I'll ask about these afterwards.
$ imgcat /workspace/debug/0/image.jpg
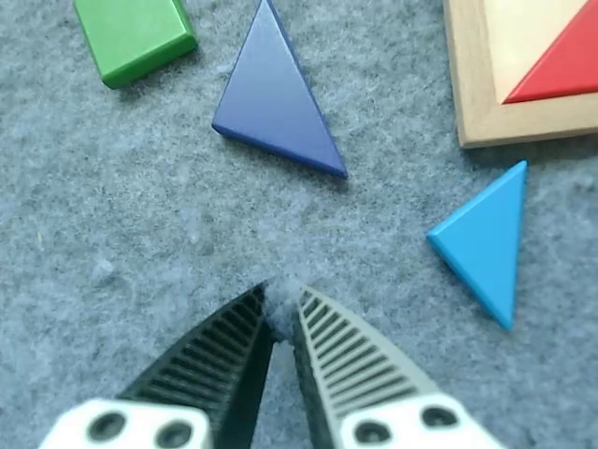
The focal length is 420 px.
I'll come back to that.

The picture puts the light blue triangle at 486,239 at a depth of 117 millimeters.
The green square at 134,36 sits 142 millimeters from the camera.
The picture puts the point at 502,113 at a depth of 120 millimeters.
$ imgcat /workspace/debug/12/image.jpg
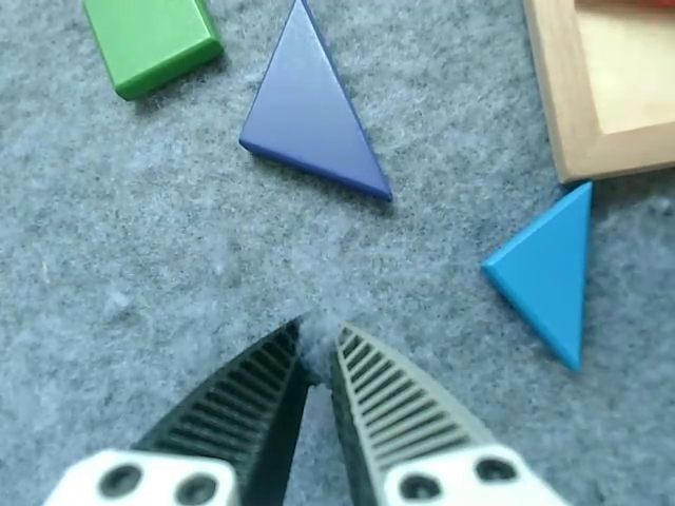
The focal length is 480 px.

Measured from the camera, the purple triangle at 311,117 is 131 millimeters away.
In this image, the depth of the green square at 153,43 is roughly 142 millimeters.
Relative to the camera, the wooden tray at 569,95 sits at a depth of 121 millimeters.
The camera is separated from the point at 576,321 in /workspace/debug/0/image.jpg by 120 millimeters.
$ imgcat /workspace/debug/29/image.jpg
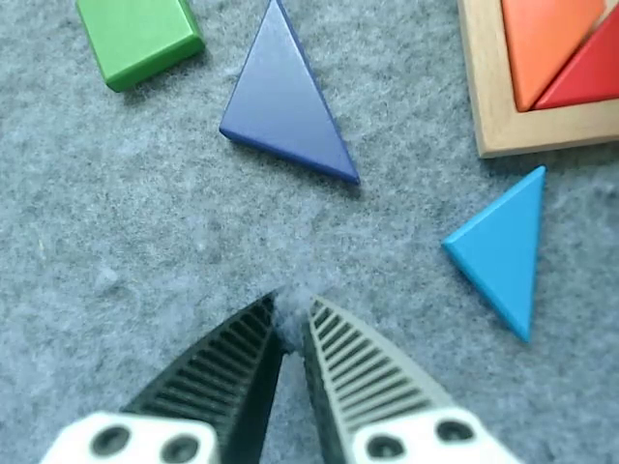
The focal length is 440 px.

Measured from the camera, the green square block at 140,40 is 141 millimeters away.
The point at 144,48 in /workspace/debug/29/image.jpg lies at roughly 141 millimeters from the camera.
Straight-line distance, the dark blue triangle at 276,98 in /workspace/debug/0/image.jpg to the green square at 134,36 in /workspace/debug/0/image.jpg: 54 millimeters.
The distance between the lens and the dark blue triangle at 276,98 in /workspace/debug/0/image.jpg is 131 millimeters.
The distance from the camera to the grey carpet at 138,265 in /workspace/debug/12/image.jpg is 145 millimeters.
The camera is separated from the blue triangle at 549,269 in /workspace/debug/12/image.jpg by 117 millimeters.
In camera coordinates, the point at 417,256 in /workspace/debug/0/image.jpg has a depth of 128 millimeters.
